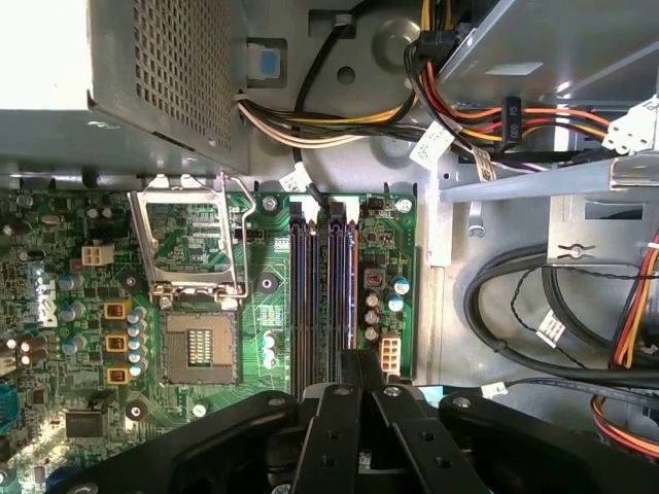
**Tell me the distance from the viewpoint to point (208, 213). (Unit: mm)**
About 220 mm.

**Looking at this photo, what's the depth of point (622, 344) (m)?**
About 0.187 m.

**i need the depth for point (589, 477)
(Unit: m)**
About 0.077 m.

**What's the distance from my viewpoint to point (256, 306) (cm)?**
About 22.6 cm.

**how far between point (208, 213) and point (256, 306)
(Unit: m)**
About 0.057 m.

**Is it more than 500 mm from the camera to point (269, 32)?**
No.

